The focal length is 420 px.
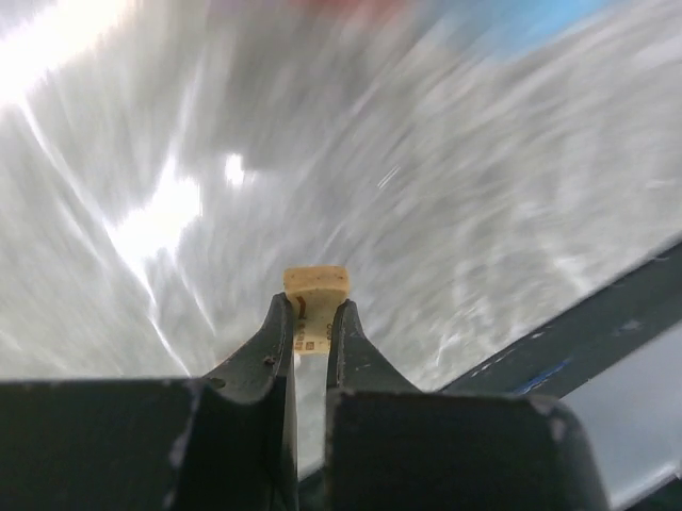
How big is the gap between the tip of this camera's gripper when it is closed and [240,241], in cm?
10.6

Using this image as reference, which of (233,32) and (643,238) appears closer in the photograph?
(233,32)

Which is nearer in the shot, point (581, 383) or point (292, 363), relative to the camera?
point (292, 363)

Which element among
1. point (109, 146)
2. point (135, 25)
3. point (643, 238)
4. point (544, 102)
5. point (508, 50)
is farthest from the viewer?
point (643, 238)

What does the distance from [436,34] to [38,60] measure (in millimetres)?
180

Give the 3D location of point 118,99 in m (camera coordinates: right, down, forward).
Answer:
(-0.099, -0.071, 0.185)

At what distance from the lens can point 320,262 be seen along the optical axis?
10.29 inches

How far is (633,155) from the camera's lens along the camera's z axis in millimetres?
290

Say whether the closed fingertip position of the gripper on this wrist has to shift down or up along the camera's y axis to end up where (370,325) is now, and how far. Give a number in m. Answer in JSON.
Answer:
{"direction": "down", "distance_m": 0.031}

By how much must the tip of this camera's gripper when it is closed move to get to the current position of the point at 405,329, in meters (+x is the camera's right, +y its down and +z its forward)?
(0.056, 0.036, 0.166)

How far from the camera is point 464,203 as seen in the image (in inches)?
10.60

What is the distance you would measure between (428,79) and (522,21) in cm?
5.8

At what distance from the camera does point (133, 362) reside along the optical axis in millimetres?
261

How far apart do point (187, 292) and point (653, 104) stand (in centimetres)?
32.2

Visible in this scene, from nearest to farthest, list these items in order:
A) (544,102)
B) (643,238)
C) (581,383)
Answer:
(544,102) → (643,238) → (581,383)

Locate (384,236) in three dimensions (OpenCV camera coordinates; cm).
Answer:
(2.8, -1.3, 26.5)

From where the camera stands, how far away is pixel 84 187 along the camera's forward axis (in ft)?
0.655

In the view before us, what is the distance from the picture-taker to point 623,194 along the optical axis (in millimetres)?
307

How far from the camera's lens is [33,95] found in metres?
0.175

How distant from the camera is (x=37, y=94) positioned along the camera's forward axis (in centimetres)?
17.5

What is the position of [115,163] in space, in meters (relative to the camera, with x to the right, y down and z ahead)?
(-0.107, -0.045, 0.198)

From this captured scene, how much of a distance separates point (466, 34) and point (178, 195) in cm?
17.0

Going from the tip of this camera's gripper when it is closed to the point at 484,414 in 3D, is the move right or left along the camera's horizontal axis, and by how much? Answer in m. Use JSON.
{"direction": "right", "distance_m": 0.017}

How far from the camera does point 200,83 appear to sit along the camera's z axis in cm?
19.1

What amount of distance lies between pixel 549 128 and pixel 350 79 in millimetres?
135

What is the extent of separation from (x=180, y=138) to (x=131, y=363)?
0.148 m
